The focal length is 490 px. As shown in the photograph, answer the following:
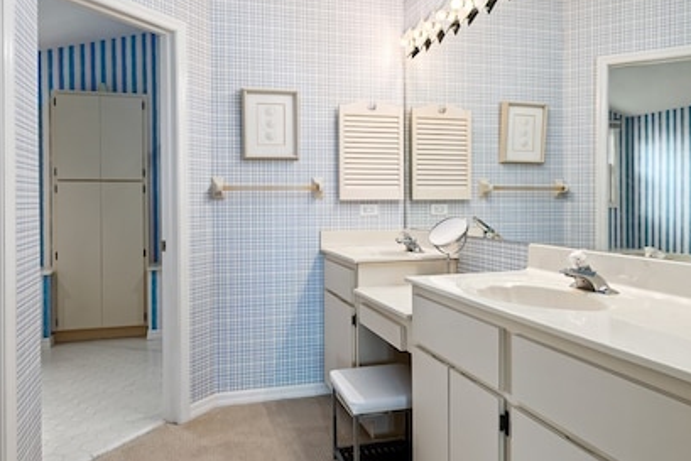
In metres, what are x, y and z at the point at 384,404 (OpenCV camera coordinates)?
(0.14, 0.66, 1.93)

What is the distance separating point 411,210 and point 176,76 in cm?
158

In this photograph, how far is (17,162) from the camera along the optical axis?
4.75 feet

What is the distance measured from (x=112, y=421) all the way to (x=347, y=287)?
4.80 ft

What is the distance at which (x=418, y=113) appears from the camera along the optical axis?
2949mm

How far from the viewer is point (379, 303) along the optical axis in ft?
7.05

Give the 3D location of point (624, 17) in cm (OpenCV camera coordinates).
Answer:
(92, -71, 164)

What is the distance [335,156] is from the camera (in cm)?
297

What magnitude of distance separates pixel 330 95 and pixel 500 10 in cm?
107

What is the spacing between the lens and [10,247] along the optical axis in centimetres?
139

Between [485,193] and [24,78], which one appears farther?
[485,193]

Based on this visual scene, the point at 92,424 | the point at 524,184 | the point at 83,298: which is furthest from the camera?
the point at 83,298

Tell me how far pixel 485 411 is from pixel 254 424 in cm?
158

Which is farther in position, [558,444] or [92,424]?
[92,424]

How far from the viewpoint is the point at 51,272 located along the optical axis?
3856 mm

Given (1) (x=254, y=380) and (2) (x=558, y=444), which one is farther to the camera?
(1) (x=254, y=380)

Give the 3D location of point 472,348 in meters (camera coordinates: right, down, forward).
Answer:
(0.36, 0.34, 1.46)

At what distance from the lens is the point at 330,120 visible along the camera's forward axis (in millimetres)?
2945

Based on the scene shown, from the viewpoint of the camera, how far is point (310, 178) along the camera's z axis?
293 centimetres

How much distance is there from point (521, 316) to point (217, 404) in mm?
2126

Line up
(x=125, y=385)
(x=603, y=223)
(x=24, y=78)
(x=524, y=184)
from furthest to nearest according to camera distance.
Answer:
1. (x=125, y=385)
2. (x=524, y=184)
3. (x=603, y=223)
4. (x=24, y=78)

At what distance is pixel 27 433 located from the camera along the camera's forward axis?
1582 mm

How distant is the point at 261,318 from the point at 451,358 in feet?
5.18
